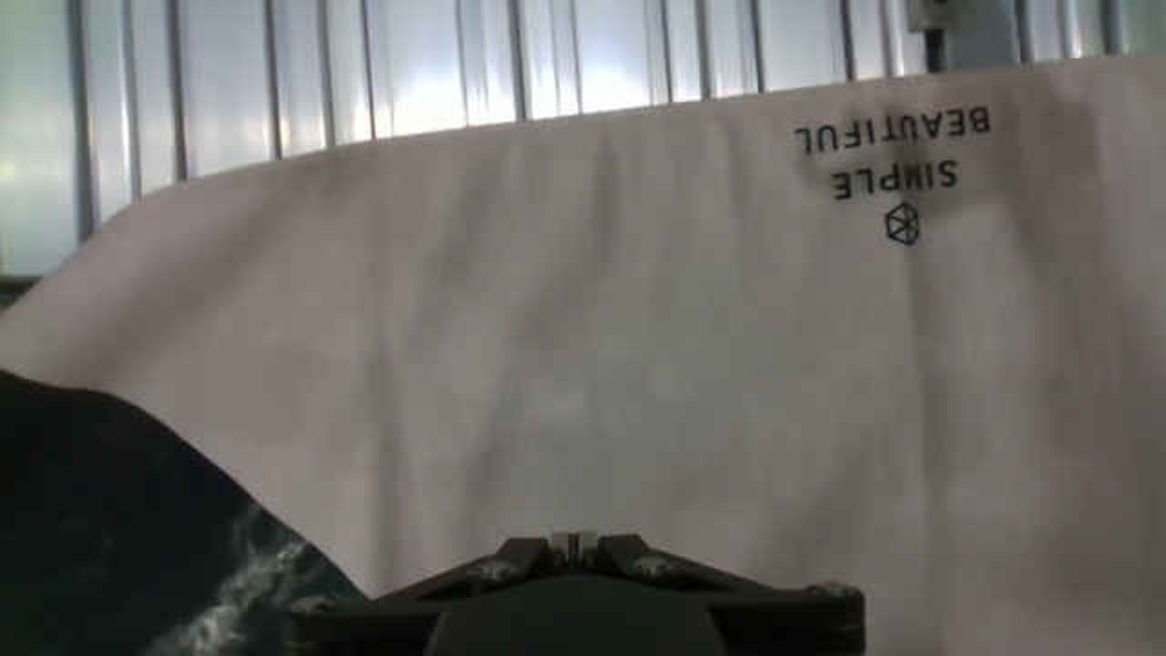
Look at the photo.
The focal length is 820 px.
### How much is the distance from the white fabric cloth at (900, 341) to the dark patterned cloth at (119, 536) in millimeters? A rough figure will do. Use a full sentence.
The vector from the white fabric cloth at (900, 341) to the dark patterned cloth at (119, 536) has a length of 329 millimetres.

